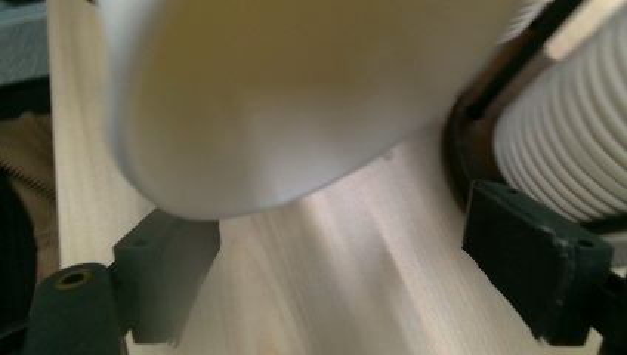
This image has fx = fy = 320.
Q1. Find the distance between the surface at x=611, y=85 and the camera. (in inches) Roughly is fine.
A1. 4 in.

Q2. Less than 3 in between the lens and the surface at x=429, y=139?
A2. Nope.

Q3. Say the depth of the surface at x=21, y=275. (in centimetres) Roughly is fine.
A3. 19 cm.

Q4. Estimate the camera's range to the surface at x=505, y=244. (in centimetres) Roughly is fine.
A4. 8 cm.

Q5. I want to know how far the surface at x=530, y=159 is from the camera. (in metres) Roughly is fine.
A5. 0.13 m.

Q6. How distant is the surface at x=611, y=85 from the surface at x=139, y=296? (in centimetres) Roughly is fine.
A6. 13 cm.

